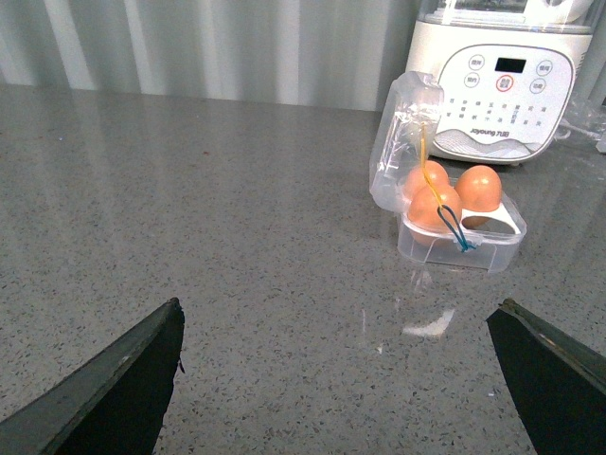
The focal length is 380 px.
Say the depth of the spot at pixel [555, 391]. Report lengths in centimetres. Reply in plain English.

The depth is 7.9 centimetres.

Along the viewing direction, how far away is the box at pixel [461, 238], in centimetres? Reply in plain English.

About 30.1 centimetres from the camera.

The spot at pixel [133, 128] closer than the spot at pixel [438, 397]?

no

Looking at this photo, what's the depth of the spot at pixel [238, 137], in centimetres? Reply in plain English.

The camera is 58.0 centimetres from the spot at pixel [238, 137].

